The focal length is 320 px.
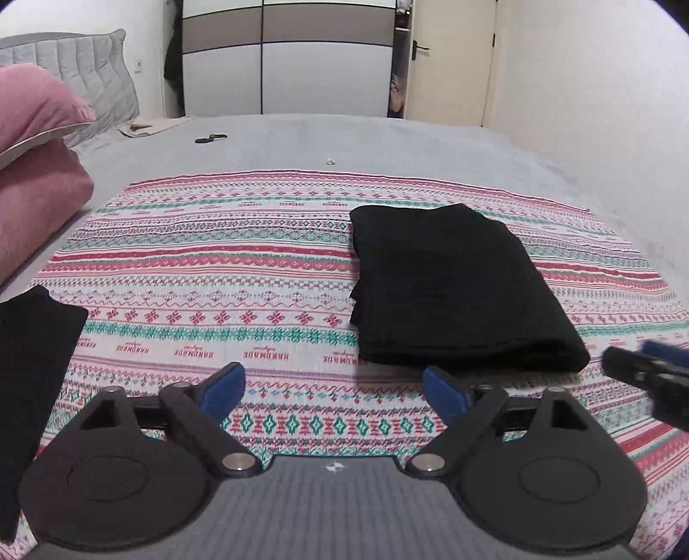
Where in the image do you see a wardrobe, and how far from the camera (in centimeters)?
(297,60), 156.0 centimeters

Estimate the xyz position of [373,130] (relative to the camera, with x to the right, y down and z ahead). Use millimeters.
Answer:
(114, -542, 975)

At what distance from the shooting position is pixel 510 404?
83 mm

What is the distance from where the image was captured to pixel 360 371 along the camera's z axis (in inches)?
10.30

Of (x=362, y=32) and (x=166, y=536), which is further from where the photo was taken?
(x=362, y=32)

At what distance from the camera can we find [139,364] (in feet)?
0.802

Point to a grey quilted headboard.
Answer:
[94, 73]

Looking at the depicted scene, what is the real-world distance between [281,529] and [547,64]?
2193 millimetres

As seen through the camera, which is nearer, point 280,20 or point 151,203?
point 151,203

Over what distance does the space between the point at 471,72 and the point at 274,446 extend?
2.527 metres

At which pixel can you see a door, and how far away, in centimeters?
[448, 64], 175.9 centimeters

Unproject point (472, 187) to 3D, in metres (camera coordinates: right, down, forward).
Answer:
(0.281, -0.220, 0.610)

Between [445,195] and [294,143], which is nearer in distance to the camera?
[445,195]

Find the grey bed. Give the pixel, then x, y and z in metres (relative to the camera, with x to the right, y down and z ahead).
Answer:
(387, 142), at (0.140, -0.430, 0.848)

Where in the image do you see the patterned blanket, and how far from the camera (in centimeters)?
(224, 275), 34.3 centimeters

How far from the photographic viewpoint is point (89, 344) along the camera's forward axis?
0.252 m

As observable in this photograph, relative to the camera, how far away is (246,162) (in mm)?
663

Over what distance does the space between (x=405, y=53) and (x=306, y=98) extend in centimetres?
69.6

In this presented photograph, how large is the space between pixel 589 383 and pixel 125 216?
703 mm

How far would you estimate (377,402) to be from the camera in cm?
24.1

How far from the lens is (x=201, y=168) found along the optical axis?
63.3 cm

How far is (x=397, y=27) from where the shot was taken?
4.701ft
